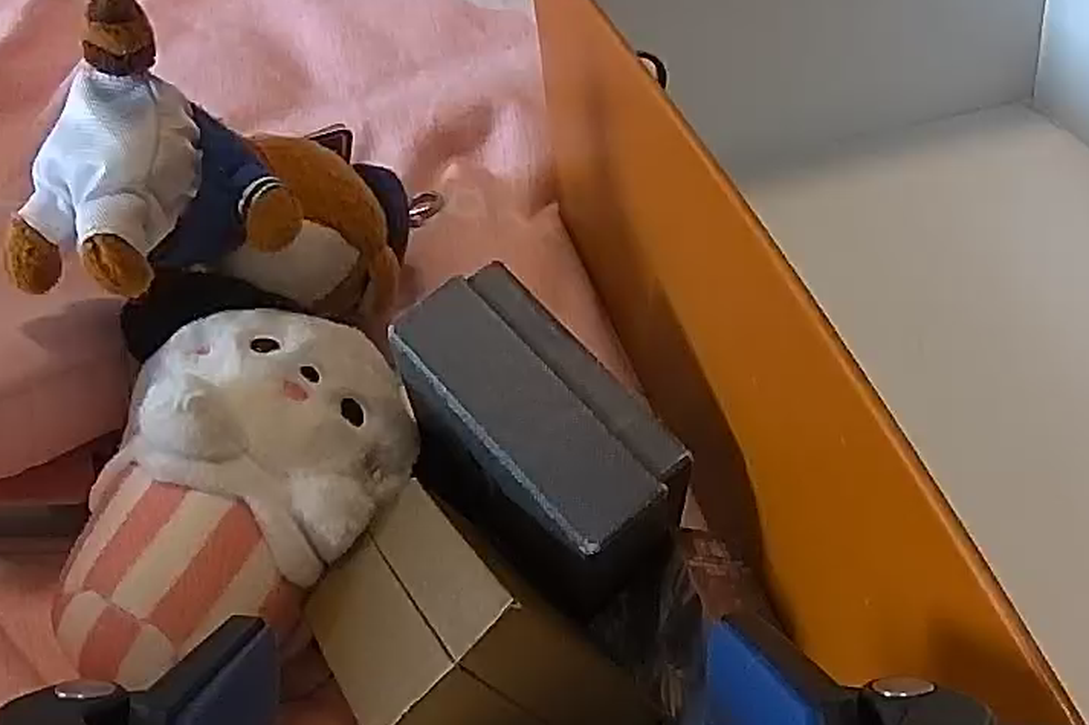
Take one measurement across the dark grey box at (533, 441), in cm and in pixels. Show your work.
True size ≈ 8.4 cm
Opposite edges: (403, 316), (656, 560)
Size in pixels = sqrt((656 - 403)^2 + (560 - 316)^2) = 351 px
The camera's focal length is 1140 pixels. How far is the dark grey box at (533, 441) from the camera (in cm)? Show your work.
Depth = focal length * true size / size in pixels = 1140 * 8.4 / 351 = 27.3 cm
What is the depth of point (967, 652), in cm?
15.9
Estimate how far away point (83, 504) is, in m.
0.294
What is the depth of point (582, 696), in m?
0.238
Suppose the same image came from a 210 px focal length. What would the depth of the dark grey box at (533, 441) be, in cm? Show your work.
Depth = focal length * true size / size in pixels = 210 * 8.4 / 351 = 5.0 cm
